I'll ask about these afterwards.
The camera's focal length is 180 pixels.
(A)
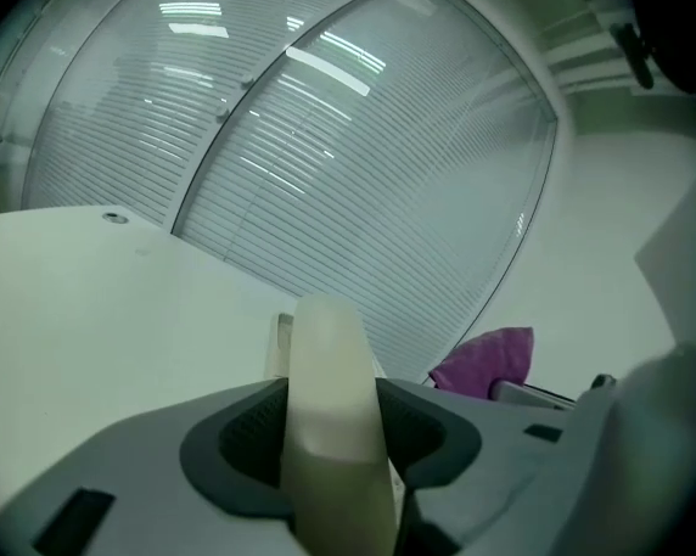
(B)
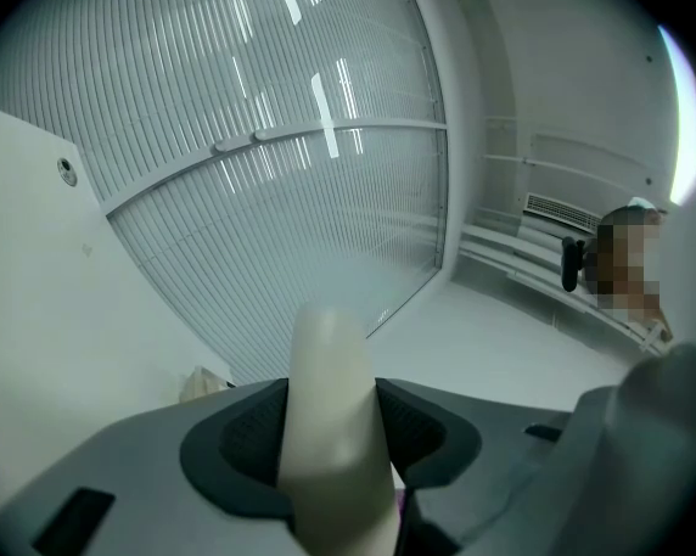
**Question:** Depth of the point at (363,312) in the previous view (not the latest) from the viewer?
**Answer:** approx. 58.4cm

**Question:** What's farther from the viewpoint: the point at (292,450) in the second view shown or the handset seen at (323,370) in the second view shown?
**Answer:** the handset seen at (323,370) in the second view shown

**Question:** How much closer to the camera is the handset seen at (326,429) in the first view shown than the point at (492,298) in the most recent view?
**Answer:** 142.5cm

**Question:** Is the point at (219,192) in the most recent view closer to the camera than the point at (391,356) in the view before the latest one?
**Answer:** yes

